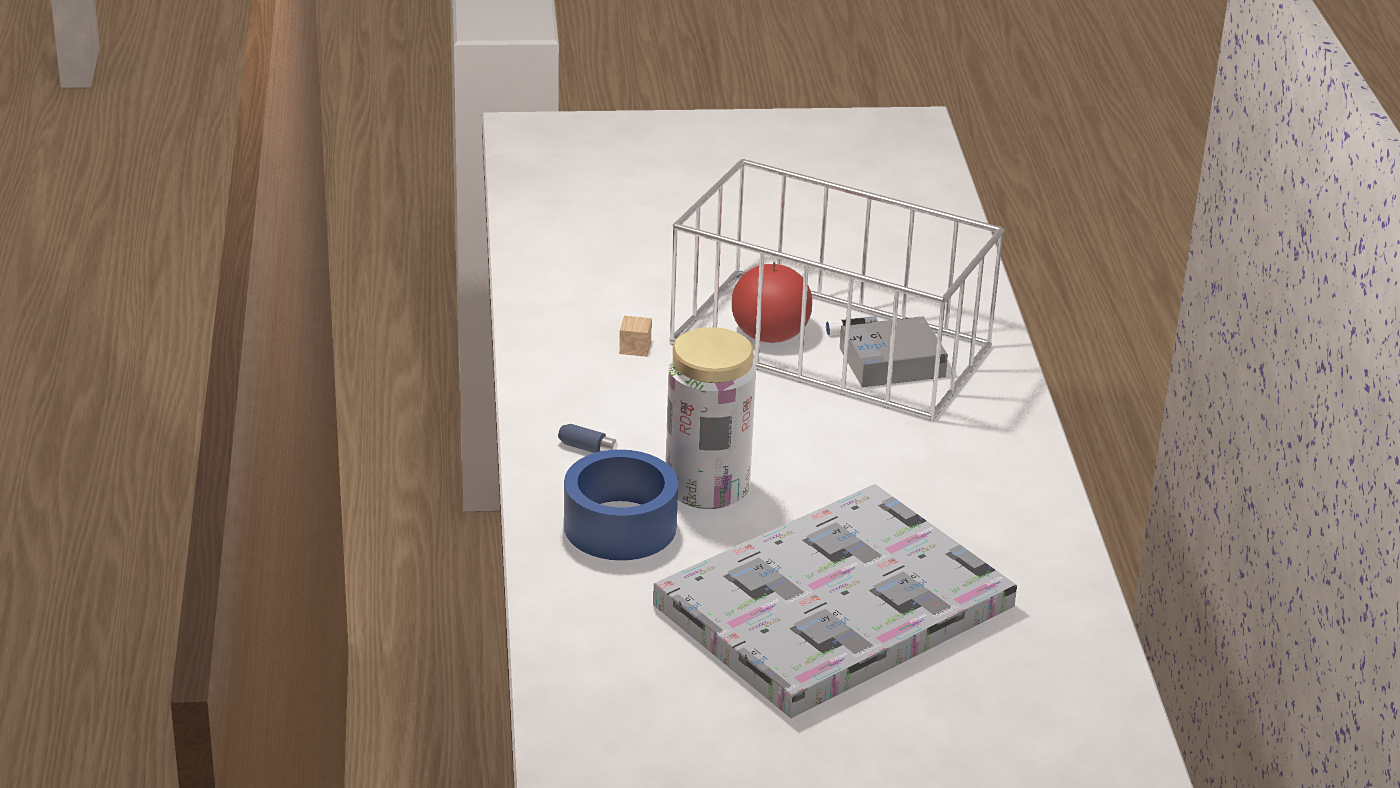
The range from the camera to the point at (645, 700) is 2.14 metres.
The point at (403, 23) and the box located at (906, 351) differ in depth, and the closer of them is the box located at (906, 351).
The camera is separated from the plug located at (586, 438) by 2.42 metres.
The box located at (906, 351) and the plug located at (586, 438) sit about 0.33 metres from each other.
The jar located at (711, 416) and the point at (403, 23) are 2.78 metres apart.
